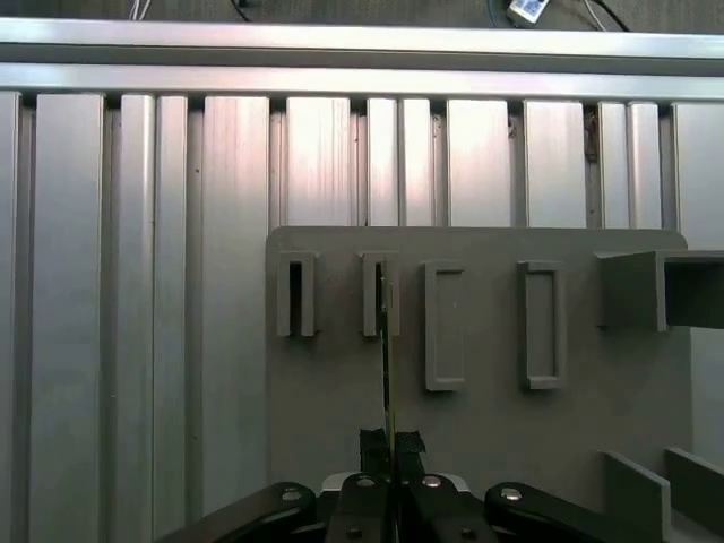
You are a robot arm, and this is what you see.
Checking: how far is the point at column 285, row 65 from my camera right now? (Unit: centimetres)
Approximately 22.5 centimetres.

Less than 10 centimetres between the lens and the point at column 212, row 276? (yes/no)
No.

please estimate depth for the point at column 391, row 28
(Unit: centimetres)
Maybe 22.4 centimetres.

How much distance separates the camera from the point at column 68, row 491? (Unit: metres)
About 0.206 metres.

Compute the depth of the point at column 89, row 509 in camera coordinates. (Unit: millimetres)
About 207 millimetres.

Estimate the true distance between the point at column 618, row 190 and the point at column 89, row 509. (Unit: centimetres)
Looks like 30.1 centimetres.

